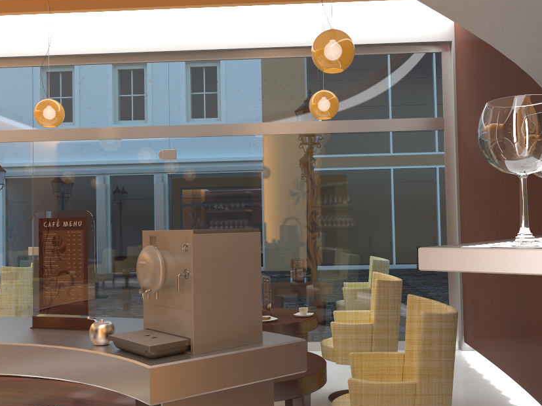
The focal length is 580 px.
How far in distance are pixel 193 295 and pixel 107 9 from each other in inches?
221

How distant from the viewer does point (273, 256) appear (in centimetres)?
671

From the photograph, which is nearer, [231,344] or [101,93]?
[231,344]

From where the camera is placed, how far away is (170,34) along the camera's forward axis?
267 inches

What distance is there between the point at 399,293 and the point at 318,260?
6.89 feet

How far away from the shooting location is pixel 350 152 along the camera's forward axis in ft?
22.0

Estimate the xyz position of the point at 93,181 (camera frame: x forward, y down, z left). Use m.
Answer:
(6.86, -0.26, 2.09)

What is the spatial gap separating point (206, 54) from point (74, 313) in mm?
5244

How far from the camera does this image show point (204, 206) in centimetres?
678

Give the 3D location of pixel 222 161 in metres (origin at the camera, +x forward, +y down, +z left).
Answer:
(6.78, -0.49, 0.57)

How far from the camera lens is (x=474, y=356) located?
20.3 ft

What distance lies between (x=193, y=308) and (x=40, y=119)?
487 cm

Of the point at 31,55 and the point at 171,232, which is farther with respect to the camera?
the point at 31,55

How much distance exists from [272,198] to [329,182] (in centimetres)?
68

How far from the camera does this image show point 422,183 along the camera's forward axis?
21.8ft

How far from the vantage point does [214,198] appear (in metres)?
6.77

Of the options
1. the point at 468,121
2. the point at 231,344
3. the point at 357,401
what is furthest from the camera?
the point at 468,121

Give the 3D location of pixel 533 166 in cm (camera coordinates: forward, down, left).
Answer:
(84, -5, -38)

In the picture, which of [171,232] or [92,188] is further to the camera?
[92,188]

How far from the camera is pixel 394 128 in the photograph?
6.67 metres

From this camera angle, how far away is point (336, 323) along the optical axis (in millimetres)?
4528

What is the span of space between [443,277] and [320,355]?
5.41 ft

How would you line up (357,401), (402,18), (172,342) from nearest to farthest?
(172,342) → (357,401) → (402,18)
